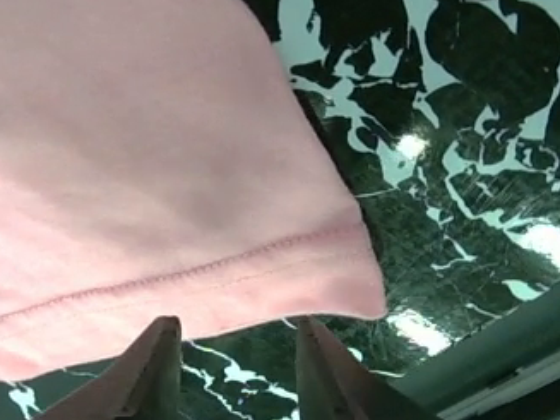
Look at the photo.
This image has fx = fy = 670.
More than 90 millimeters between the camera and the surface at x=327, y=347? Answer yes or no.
yes
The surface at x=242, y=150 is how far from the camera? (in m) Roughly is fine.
About 0.14 meters from the camera.
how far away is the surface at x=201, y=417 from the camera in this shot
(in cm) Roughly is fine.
Estimated at 22 centimeters.
